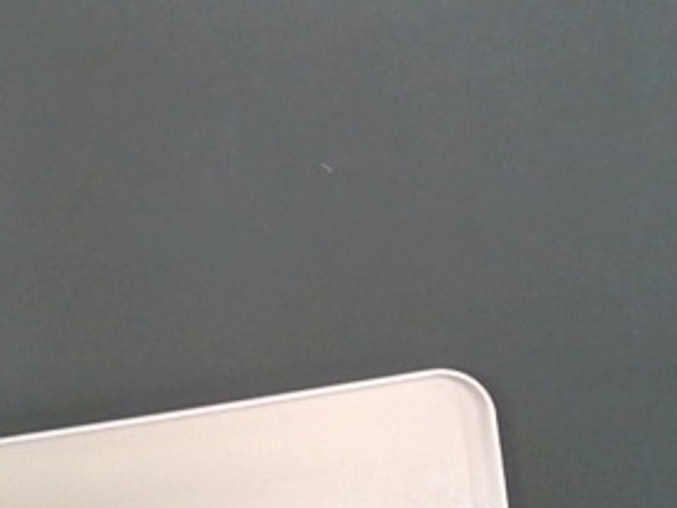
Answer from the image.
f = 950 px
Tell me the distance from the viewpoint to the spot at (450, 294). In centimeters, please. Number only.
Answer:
61.0
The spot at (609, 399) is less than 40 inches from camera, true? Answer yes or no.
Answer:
Yes
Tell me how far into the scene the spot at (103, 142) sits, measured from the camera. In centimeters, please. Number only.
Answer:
56.6
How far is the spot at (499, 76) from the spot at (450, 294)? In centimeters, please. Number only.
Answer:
13.9
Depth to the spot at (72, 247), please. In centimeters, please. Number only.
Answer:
57.3
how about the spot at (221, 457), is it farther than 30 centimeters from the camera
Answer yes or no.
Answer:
Yes
